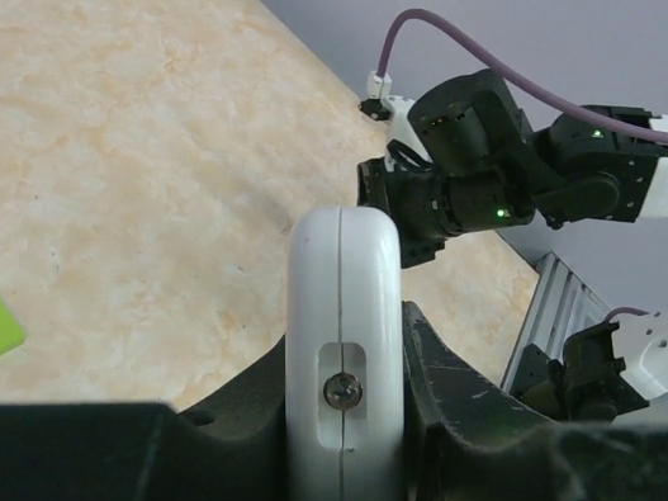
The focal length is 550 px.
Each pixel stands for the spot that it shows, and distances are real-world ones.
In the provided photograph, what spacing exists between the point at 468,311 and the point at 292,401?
62.1 centimetres

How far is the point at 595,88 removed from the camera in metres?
0.69

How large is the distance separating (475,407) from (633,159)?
1.068 feet

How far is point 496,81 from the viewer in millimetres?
370

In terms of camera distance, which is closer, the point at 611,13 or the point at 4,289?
the point at 4,289

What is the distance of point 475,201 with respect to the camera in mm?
414

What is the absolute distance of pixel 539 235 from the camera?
841mm

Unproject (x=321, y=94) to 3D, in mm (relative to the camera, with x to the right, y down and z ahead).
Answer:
(-16, -215, 755)

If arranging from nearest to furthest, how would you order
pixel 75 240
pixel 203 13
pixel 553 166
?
pixel 553 166 → pixel 75 240 → pixel 203 13

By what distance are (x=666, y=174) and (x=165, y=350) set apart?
1.286ft

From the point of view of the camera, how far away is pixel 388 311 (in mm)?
80

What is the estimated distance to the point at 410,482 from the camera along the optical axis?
0.277 ft

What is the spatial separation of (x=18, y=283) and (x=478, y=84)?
364mm

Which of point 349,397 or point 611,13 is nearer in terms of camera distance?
point 349,397

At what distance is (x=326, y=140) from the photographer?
706 mm

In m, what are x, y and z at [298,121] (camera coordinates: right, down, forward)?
(-0.044, -0.164, 0.697)

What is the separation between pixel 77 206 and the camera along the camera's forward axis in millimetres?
476

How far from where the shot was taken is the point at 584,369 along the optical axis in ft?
1.72

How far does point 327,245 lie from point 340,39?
2.671 feet

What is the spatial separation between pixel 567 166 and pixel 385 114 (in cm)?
17.7

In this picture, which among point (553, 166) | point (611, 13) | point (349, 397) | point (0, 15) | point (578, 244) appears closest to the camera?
point (349, 397)

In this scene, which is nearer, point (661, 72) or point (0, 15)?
point (0, 15)

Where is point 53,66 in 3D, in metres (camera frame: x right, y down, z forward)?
(-0.271, -0.178, 0.540)
